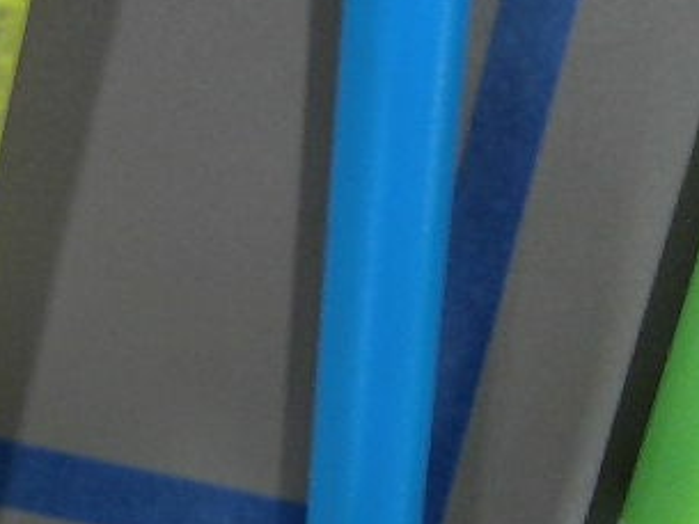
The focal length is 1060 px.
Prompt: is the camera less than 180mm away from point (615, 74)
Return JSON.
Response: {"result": true}

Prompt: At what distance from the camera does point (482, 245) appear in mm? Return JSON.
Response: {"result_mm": 147}

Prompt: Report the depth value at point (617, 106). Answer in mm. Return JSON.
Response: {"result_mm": 145}

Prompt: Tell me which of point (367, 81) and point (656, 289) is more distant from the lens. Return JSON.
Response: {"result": "point (656, 289)"}

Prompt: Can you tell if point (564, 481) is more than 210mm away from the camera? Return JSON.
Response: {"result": false}

